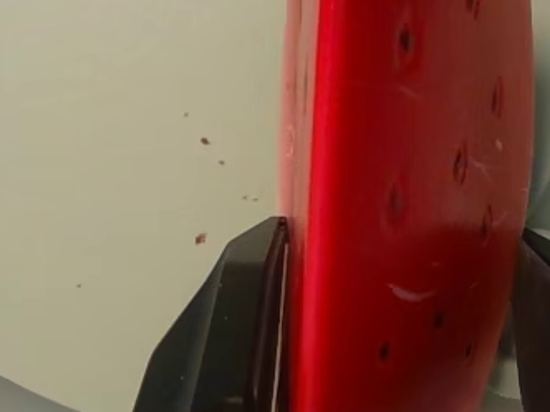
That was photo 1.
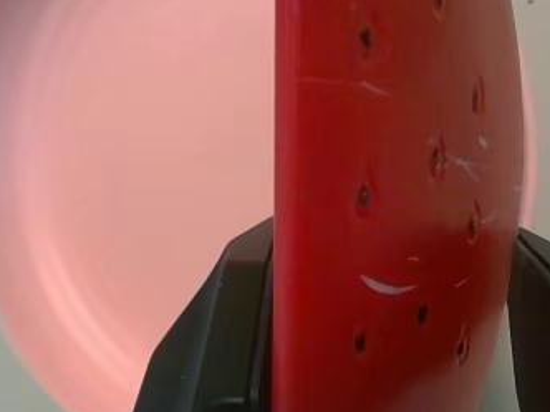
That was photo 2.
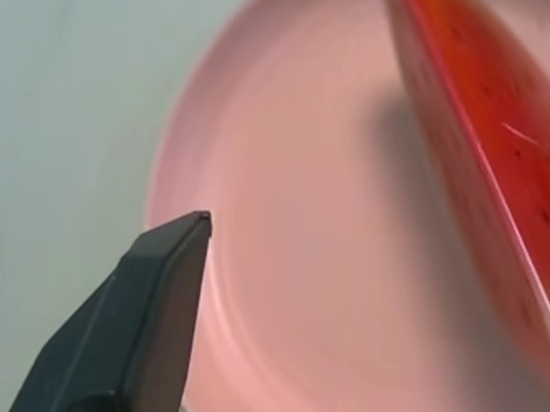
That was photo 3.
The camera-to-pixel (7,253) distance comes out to 32 centimetres.
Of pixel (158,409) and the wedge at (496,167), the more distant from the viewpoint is the wedge at (496,167).
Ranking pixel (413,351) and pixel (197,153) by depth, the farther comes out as pixel (197,153).
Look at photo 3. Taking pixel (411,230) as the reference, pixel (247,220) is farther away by 4 centimetres.
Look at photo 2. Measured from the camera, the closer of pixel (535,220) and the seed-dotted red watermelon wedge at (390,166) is the seed-dotted red watermelon wedge at (390,166).
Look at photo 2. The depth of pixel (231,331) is 9 centimetres.
